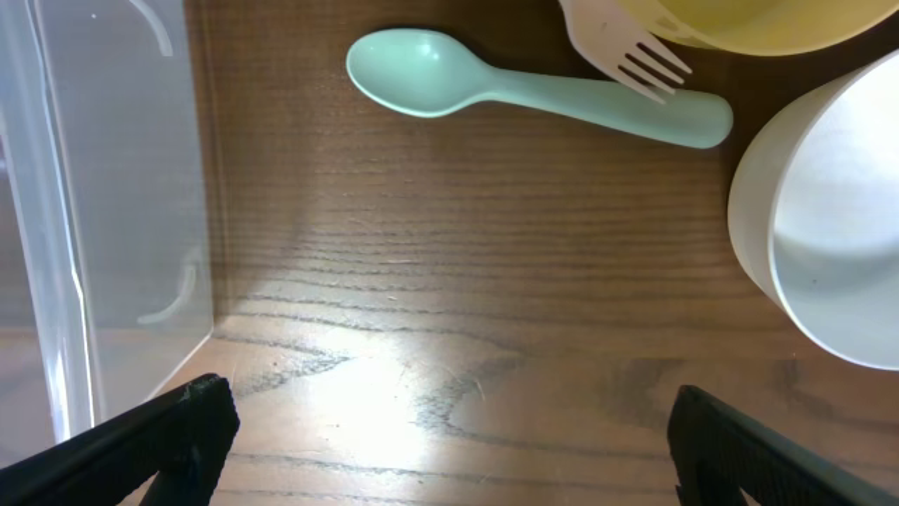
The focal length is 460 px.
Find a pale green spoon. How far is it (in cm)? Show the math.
Position in the image: (413, 69)
Opposite edges: (348, 60), (730, 124)
Apparent span = sqrt((730 - 348)**2 + (124 - 60)**2) = 387 px
True span ~ 15.9 cm
Distance = focal length * true span / apparent span = 460 * 15.9 / 387 = 18.9 cm
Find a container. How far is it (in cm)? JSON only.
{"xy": [99, 104], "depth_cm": 19.2}
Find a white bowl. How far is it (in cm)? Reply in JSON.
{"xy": [812, 208], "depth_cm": 20.2}
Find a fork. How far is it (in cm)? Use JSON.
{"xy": [607, 34], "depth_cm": 18.2}
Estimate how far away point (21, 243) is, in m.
0.21
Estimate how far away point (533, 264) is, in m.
0.21
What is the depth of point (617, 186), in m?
0.20
